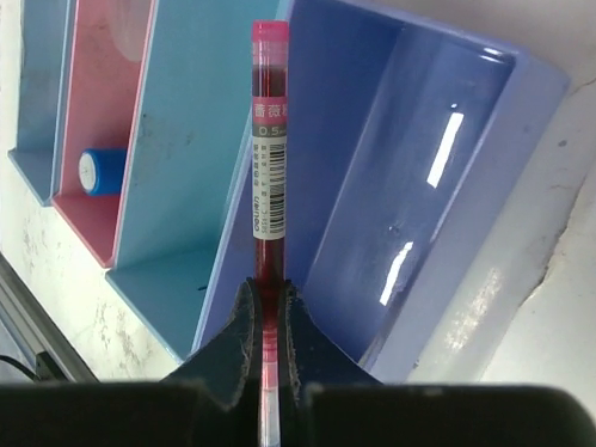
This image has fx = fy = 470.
[request] Depth to the violet tray near (425, 182), please. Answer in cm. Just the number.
[reply] 20.3
[request] Tell me if the light blue tray near (180, 122) is farther away than the red pen near (268, 146). Yes or no?
[reply] yes
[request] Please compare the spot at pixel (165, 271) and the spot at pixel (303, 169) and say which is nearer to the camera.
[reply] spot at pixel (303, 169)
[request] Identify whichever of the spot at pixel (332, 357) and the spot at pixel (468, 77) lies farther from the camera.
[reply] spot at pixel (468, 77)
[request] What's the camera's distance to the spot at pixel (290, 368)? Answer in cm. Just the number.
[reply] 8.2
[request] Between the spot at pixel (26, 48) and the spot at pixel (308, 173), which is further from where the shot was taken?
[reply] spot at pixel (26, 48)
